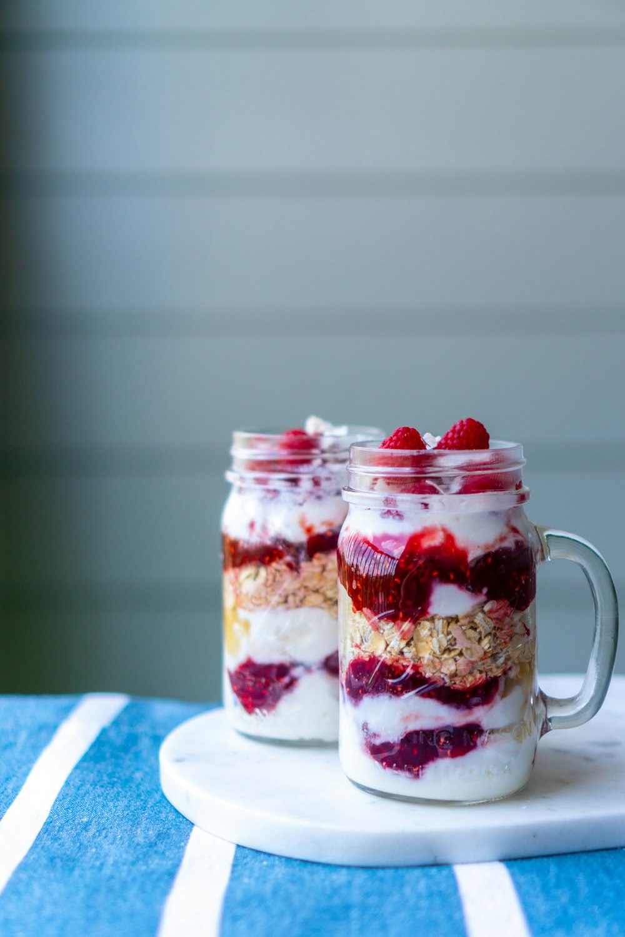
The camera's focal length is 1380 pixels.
Q: does the jar rim at (437,475) sit further than 10 inches away from the lens
A: yes
Q: does the red raspberry jam layer at (428,571) sit further than 10 inches away from the lens
A: yes
Q: does the glass mason jar mug at (450,626) sit further than 10 inches away from the lens
A: yes
Q: does the granola layer at (444,643) sit further than 8 inches away from the lens
A: yes
Q: does the surface at (510,745) sit further than 10 inches away from the lens
A: yes
Q: does the surface at (401,446) sit further than 30 inches away from the lens
A: no
Q: If I drew a straight line from the red raspberry jam layer at (428,571) to the granola layer at (444,643), how long would it be?
A: ~1.1 inches
